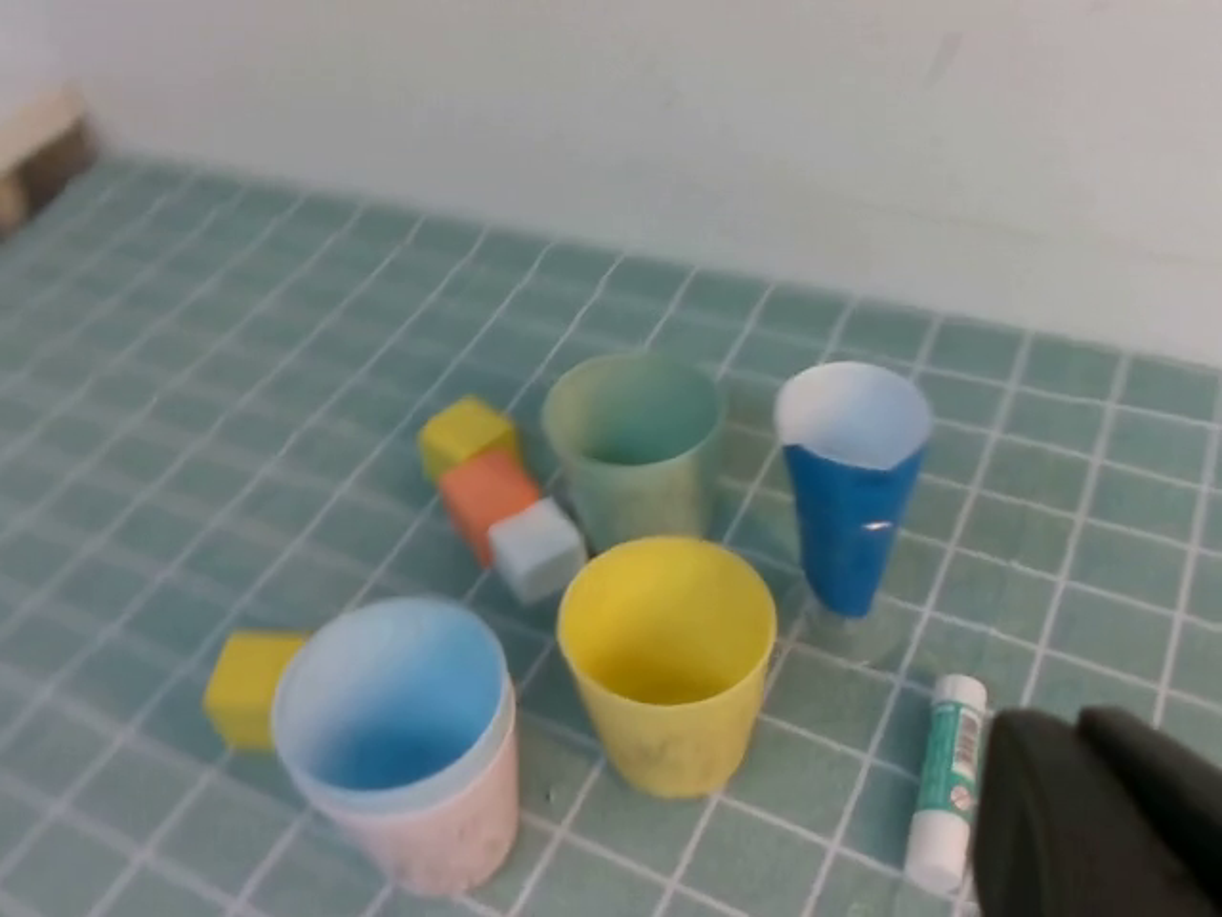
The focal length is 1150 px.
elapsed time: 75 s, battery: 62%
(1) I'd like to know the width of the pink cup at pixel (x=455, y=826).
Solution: 8.1 cm
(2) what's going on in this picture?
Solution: some colorful cups, a few small blocks and a little white and green tube are sitting on a green surface with a white grid pattern, with a pale wall behind.
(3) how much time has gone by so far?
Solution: 75 seconds have gone by.
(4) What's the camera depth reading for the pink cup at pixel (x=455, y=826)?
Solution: 38.8 cm
